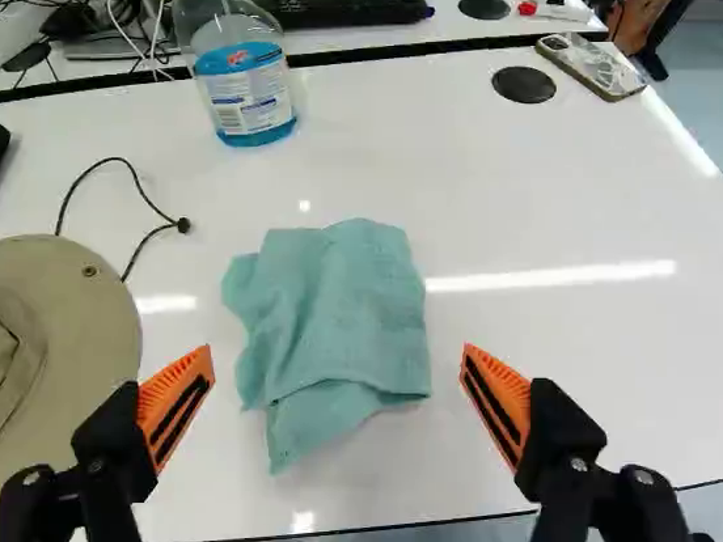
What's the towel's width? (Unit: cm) ~16.9 centimetres.
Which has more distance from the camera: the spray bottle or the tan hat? The spray bottle.
